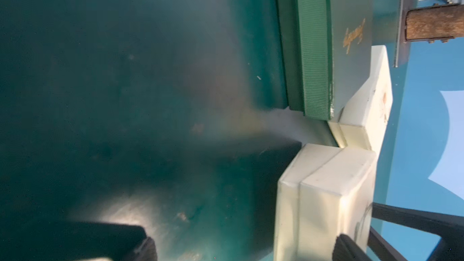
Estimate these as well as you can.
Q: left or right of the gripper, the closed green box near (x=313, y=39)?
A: right
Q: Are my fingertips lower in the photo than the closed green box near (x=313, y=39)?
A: yes
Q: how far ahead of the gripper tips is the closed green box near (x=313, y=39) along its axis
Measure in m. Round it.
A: approx. 0.07 m
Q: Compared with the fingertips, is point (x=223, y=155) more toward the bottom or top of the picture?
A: top
